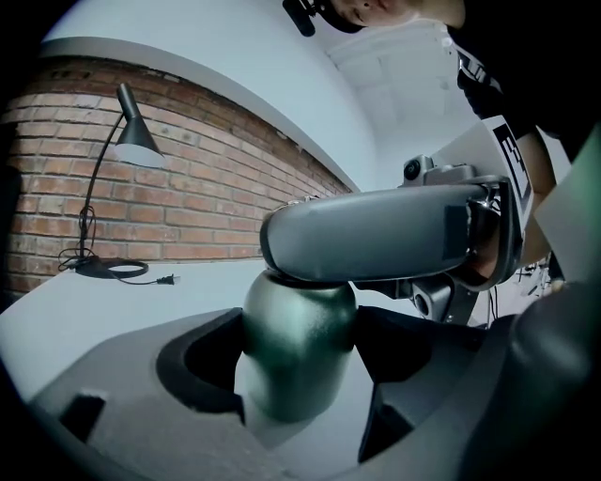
- State how much farther from the camera the surface at x=344, y=133 is than the surface at x=280, y=354.
Options: 331 centimeters | 180 centimeters | 98 centimeters
- 98 centimeters
- I need the depth offset of the surface at x=345, y=166 relative to the surface at x=277, y=151, please.
Options: 36 centimeters | 26 centimeters | 51 centimeters
- 36 centimeters
- Report the point-to-point distance between the surface at x=280, y=354 and the surface at x=345, y=166.
Options: 81 centimeters | 299 centimeters | 125 centimeters | 193 centimeters
- 125 centimeters
